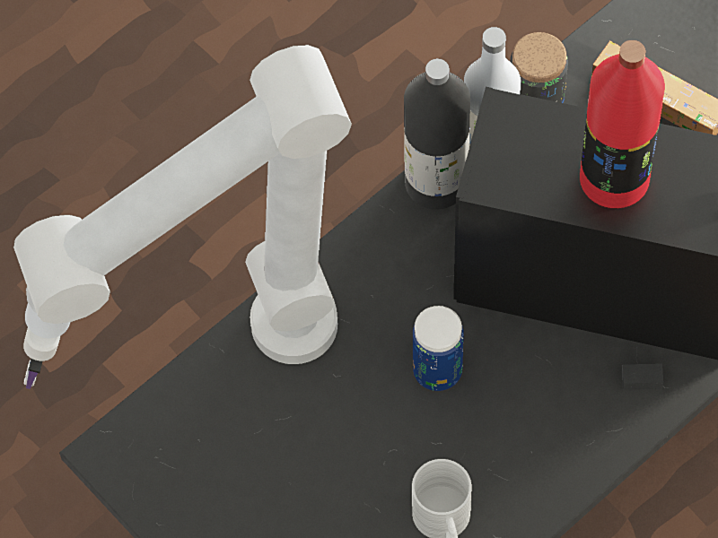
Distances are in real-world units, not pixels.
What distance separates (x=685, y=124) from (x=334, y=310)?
1.876 ft

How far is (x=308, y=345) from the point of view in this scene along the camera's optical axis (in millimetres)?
3438

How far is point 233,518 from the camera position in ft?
11.055

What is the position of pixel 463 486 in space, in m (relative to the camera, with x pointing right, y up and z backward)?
(0.136, -0.283, -3.336)

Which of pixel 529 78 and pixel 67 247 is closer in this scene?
pixel 67 247

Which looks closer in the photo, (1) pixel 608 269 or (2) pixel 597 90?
(2) pixel 597 90

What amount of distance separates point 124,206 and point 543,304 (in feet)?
2.270

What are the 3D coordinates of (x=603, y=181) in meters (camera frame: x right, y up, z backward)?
(0.302, 0.108, -3.162)

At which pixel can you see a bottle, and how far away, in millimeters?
(435, 135), 3372 millimeters

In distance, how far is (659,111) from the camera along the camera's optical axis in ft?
9.973

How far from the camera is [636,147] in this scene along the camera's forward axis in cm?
307.9

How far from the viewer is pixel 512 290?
11.220ft

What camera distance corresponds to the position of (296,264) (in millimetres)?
3248

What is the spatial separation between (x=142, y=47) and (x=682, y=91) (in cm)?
121.0

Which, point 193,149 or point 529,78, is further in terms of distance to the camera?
point 529,78

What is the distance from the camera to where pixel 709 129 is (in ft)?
11.702

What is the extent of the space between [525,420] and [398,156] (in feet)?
3.363

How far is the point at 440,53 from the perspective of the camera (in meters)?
4.441
